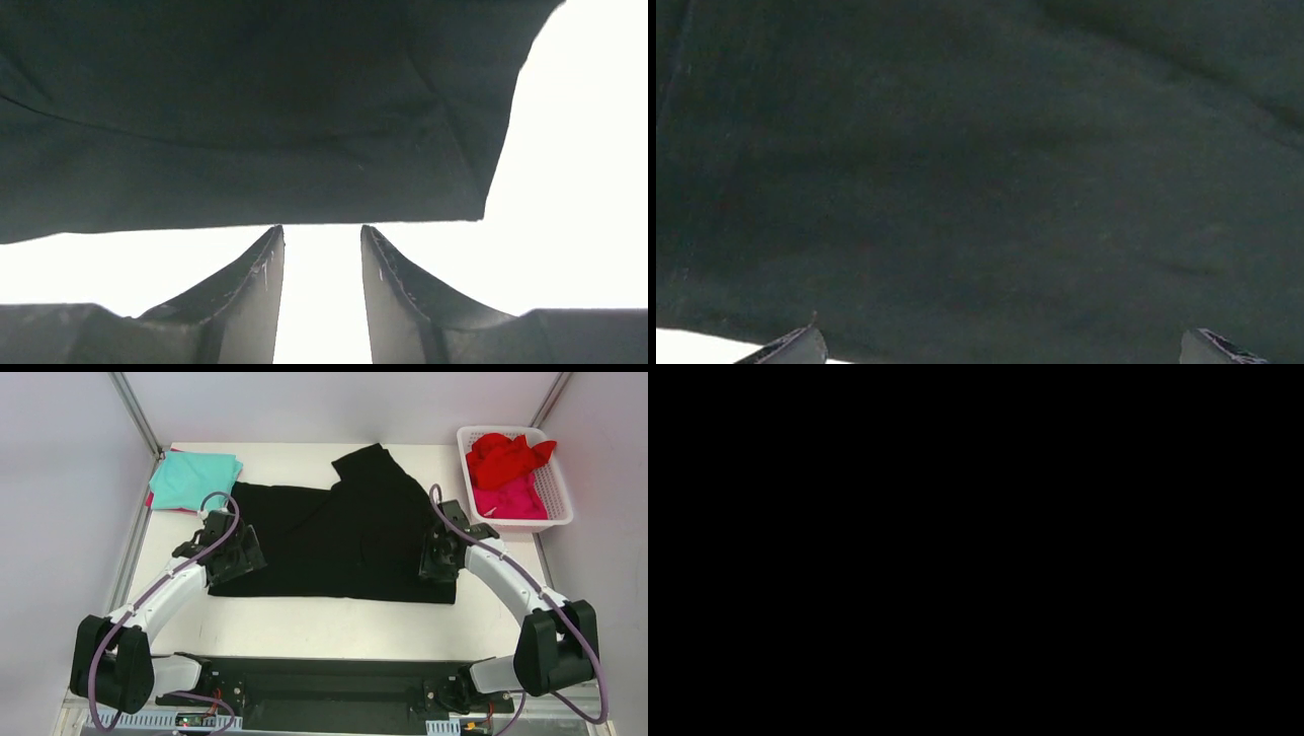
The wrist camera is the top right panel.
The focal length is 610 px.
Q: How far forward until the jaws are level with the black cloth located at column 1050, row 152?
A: 7.6 cm.
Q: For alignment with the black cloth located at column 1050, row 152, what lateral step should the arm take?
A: Right: 1.6 cm.
